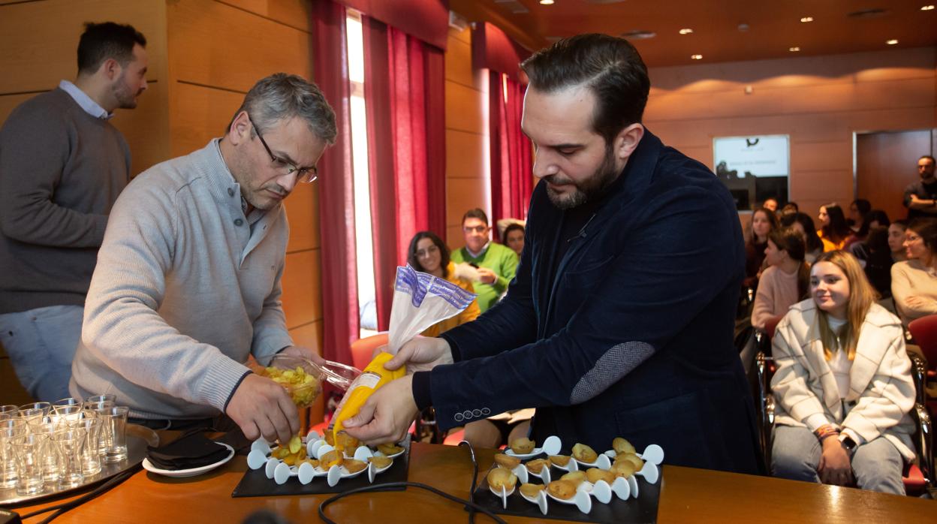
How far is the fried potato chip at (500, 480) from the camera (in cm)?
124.5
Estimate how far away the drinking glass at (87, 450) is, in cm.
139.5
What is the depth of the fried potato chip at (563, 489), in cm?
120.6
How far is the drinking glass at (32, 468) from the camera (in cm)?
131.2
